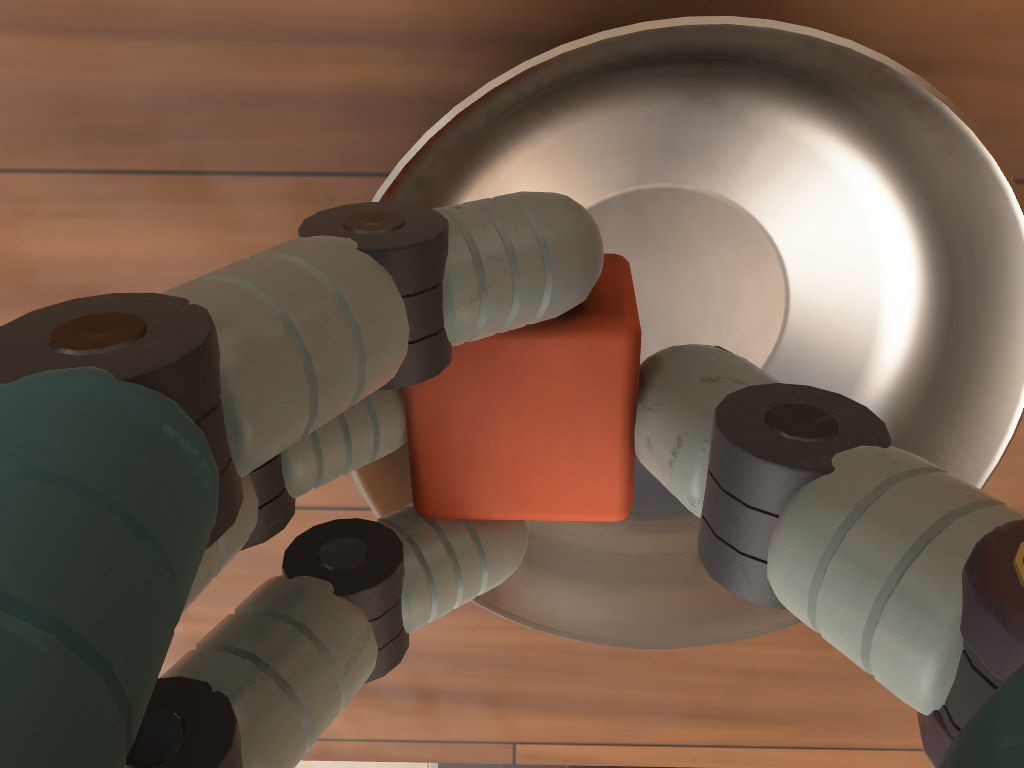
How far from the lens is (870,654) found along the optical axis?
14.1 centimetres

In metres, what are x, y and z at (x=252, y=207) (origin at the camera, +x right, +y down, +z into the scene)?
(-0.077, -0.052, 0.267)

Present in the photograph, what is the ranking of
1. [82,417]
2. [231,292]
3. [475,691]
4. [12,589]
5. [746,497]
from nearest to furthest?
[12,589], [82,417], [231,292], [746,497], [475,691]

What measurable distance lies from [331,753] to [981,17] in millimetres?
353

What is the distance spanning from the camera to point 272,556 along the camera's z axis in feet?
1.086

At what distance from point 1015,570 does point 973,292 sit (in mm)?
131

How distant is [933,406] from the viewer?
0.258 metres

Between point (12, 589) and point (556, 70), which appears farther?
point (556, 70)

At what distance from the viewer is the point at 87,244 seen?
0.273 metres

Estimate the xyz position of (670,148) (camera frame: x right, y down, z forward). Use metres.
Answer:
(0.043, -0.064, 0.245)

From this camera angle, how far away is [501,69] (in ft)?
0.810

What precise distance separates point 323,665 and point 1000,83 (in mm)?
229

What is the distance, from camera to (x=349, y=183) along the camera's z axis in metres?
0.263

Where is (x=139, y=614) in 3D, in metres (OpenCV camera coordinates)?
(-0.035, 0.022, 0.085)

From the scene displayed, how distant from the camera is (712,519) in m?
0.170

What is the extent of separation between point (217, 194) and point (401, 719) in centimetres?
22.5

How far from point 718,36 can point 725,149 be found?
0.053 metres

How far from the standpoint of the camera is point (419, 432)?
0.192 m

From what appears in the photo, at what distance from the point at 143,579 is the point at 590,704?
0.308m

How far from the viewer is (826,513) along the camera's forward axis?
0.482 ft

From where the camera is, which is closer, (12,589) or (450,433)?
(12,589)

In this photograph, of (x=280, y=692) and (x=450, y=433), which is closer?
(x=280, y=692)

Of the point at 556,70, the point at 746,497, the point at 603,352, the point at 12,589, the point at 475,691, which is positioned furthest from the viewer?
the point at 475,691
